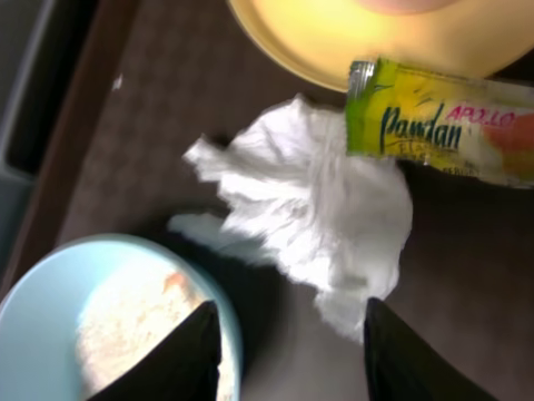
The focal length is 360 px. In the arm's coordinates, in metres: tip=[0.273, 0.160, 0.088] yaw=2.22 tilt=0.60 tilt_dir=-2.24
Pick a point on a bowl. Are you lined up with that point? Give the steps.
Bowl: at (27, 363)
Where the gripper would land if it went straight down: (314, 294)
Error right in the picture ≈ -0.140 m
Error up in the picture ≈ -0.036 m
Picture right, in the arm's axes = (cos(yaw), sin(yaw)) = (cos(2.22), sin(2.22)) = (-0.605, 0.797)
Picture up, in the arm's axes = (-sin(yaw), cos(yaw)) = (-0.797, -0.605)
Move = error right · picture right + error up · picture up = -0.140 · (-0.605, 0.797) + (-0.036) · (-0.797, -0.605) = (0.113, -0.090) m
Goal = tip + move = (0.273, 0.160) + (0.113, -0.090) = (0.386, 0.070) m
Length of the move = √(0.113² + (-0.090)²) = 0.144 m
Lined up (within 0.02 m)? 0.144 ≥ 0.02, so no
